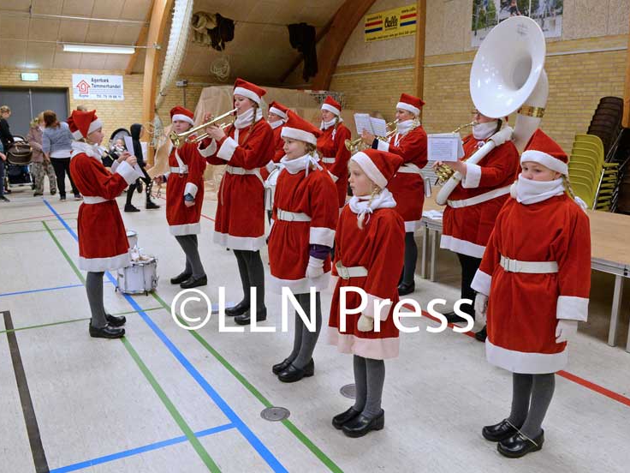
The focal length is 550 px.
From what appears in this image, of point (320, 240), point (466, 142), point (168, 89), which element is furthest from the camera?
point (168, 89)

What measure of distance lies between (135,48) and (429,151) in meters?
13.2

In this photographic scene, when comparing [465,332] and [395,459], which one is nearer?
[395,459]

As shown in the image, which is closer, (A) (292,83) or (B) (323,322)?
(B) (323,322)

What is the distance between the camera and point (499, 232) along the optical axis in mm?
2678

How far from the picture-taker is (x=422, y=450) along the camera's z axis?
278 cm

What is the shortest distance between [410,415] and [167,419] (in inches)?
53.0

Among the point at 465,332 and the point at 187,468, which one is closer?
the point at 187,468

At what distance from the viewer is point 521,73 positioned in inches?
134

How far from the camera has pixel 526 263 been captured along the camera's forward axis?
8.29 ft

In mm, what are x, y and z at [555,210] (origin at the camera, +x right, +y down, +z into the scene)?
(1053, -115, 2459)

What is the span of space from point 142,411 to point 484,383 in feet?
6.80

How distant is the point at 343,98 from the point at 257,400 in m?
12.9

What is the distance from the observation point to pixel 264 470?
8.54 ft

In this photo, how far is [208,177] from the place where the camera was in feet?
40.0

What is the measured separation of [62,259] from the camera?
637 centimetres

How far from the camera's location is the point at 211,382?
346cm

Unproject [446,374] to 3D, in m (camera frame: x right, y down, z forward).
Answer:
(0.85, 0.89, 3.63)

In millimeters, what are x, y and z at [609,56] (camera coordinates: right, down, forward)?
(4664, -2860, 8916)

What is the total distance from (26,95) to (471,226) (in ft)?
47.8

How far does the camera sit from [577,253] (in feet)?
7.92

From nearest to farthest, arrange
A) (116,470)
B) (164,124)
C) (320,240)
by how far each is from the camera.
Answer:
(116,470), (320,240), (164,124)

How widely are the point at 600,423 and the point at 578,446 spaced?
1.02ft
